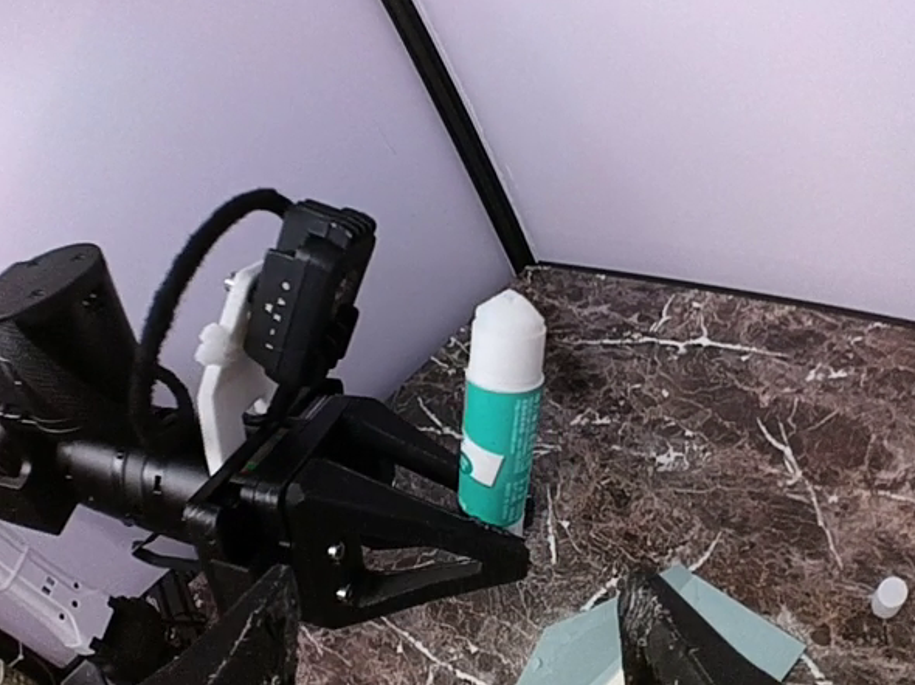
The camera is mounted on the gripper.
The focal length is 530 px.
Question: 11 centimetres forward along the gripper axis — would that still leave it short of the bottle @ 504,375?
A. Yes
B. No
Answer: B

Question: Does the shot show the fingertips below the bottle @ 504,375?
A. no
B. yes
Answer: B

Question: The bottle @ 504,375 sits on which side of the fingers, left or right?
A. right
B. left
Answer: A

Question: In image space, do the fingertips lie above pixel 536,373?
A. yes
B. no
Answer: B

